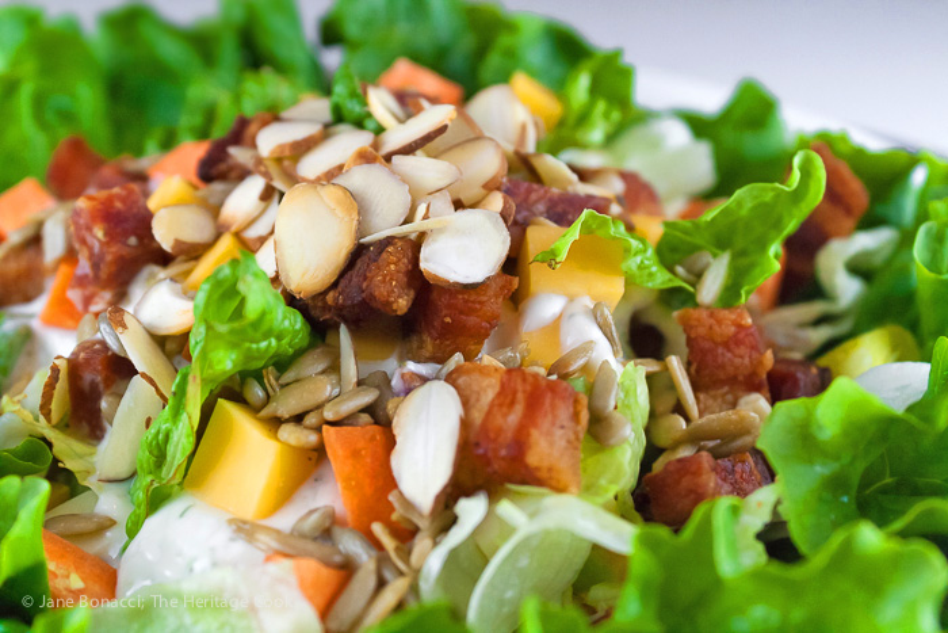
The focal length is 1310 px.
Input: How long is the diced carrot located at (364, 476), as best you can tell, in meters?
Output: It comes to about 0.014 m.
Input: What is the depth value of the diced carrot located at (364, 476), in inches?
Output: Approximately 5.9 in.
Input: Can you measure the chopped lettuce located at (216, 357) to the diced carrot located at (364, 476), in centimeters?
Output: My estimate is 2.2 cm.
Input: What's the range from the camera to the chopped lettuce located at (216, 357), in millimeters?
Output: 150 mm, roughly.
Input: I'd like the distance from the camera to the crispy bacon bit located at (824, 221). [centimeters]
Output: It's roughly 20.8 cm from the lens.
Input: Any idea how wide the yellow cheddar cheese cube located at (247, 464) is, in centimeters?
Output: Roughly 1.3 cm.
